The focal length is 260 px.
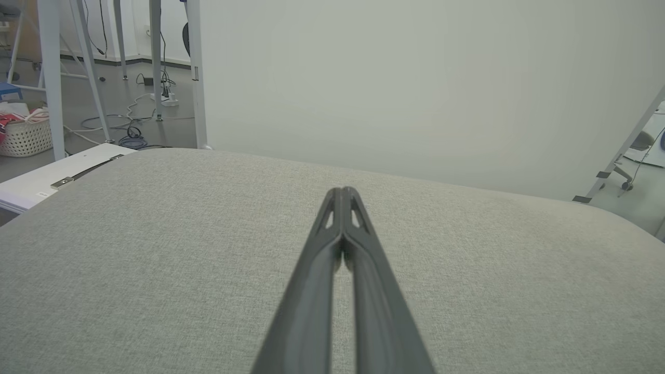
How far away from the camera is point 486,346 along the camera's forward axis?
216mm

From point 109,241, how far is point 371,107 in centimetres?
57.5

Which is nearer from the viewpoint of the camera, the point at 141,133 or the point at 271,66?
the point at 271,66

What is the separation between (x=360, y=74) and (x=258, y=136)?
321mm

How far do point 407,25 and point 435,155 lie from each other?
13.27 inches

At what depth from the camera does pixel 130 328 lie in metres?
0.187

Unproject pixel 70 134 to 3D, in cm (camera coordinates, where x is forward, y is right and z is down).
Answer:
(117.2, -126.7, -21.1)

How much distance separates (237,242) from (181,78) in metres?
2.787

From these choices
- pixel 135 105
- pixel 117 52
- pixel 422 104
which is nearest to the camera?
pixel 422 104

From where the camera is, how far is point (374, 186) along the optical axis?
428 millimetres

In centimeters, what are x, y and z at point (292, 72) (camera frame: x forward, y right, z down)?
(61.8, -9.6, -25.8)

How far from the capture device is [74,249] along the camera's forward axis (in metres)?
0.237

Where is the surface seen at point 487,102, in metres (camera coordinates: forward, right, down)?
(0.627, 0.392, -0.191)

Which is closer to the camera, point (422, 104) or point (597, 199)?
point (422, 104)

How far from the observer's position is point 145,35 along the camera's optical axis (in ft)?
8.428

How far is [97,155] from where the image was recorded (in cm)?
73.1

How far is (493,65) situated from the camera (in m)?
0.584

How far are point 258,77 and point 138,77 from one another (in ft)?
7.168

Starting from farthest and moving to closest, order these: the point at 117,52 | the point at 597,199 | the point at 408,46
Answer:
the point at 117,52, the point at 597,199, the point at 408,46

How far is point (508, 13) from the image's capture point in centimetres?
52.9

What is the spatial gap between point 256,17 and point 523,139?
743 millimetres

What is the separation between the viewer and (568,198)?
761 millimetres

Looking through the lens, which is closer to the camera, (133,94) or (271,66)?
(271,66)
